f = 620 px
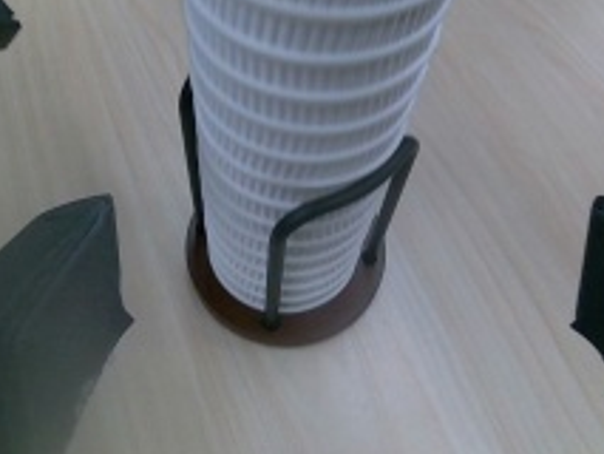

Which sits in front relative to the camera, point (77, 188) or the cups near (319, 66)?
The cups near (319, 66)
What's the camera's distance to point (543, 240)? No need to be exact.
360 mm
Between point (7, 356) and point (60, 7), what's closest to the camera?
Point (7, 356)
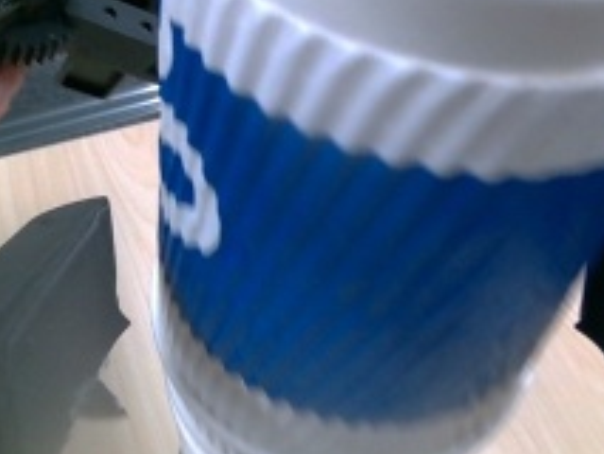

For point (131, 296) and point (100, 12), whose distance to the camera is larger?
Point (131, 296)
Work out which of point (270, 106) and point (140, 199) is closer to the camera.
Point (270, 106)
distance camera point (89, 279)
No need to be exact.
79 mm
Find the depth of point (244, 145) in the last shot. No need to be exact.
68 mm
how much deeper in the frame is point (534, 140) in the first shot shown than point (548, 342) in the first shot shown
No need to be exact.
59 mm
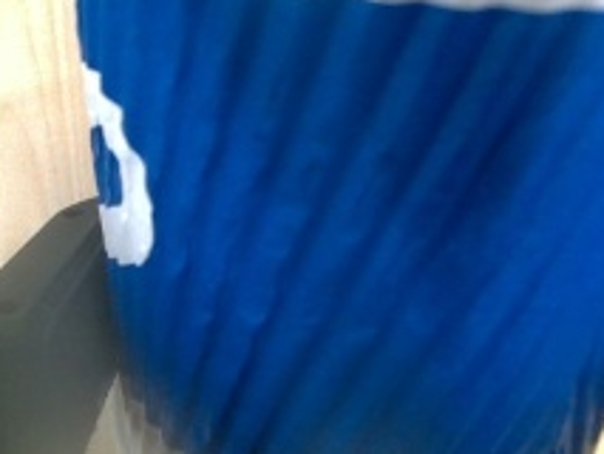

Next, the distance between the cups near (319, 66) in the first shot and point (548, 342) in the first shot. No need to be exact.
235 mm
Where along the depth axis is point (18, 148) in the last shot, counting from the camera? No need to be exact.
181 mm
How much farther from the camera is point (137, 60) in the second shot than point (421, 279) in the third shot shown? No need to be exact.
118 mm
